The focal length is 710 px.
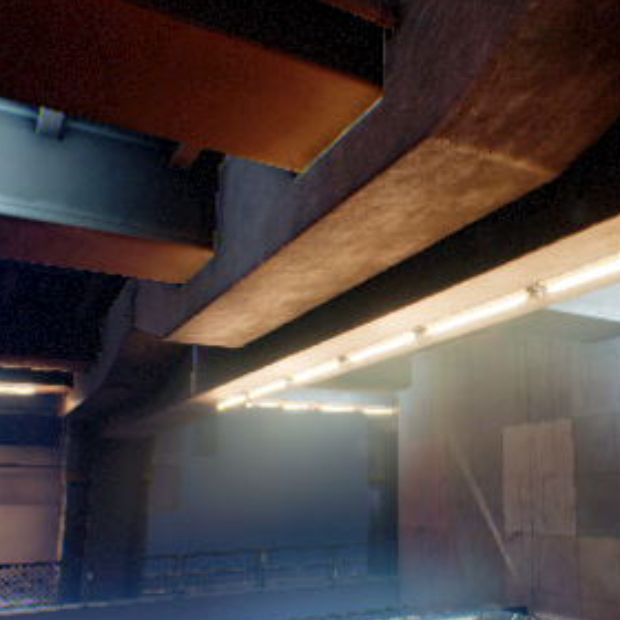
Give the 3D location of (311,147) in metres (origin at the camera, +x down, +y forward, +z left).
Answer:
(-1.77, 8.05, -0.09)

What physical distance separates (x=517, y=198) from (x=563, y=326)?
9589mm

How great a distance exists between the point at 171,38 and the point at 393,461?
3152cm

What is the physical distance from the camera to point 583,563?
1650 cm

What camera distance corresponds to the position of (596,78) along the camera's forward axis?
17.5 feet

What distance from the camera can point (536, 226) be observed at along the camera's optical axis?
6.60 meters

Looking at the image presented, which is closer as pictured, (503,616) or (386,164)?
(386,164)

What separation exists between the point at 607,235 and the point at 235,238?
5902 mm

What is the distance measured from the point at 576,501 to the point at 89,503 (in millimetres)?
20493

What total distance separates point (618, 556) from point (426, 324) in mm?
9974

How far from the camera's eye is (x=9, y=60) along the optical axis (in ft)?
22.9

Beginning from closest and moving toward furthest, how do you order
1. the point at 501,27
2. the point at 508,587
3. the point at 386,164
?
the point at 501,27 → the point at 386,164 → the point at 508,587

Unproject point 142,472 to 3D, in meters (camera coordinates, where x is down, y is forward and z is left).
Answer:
(6.87, 31.29, 6.60)

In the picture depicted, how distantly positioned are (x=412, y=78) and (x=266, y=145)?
2.29 meters

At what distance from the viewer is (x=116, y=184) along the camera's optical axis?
1132 centimetres

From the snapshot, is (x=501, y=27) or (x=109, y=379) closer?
(x=501, y=27)

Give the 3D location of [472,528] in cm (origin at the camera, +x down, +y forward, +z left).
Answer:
(673, 2094, -505)

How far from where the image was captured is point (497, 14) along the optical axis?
5141 mm

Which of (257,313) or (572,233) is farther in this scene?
(257,313)

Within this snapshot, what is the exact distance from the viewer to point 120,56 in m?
6.72

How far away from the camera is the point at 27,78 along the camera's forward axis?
23.7ft

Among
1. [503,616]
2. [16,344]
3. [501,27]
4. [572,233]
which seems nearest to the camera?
[501,27]

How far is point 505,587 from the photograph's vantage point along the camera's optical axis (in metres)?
19.1
